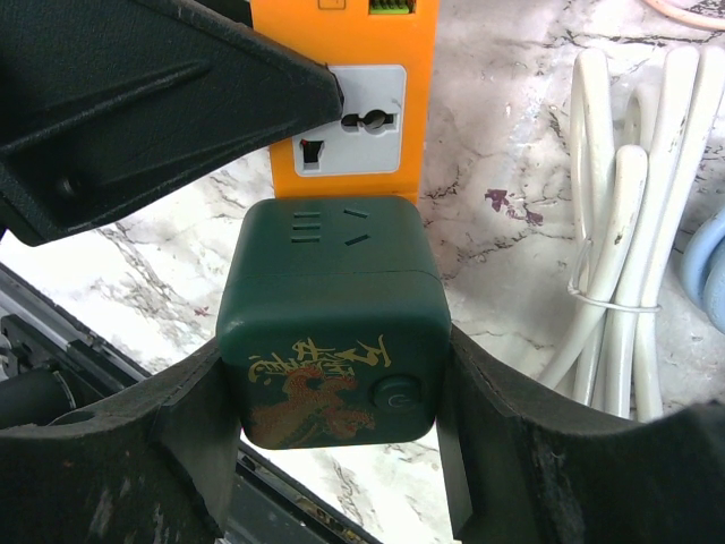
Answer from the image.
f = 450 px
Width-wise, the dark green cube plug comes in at 0.055 m.
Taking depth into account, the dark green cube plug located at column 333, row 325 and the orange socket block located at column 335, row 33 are 0.077 m apart.
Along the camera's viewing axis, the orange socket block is 0.117 m out.
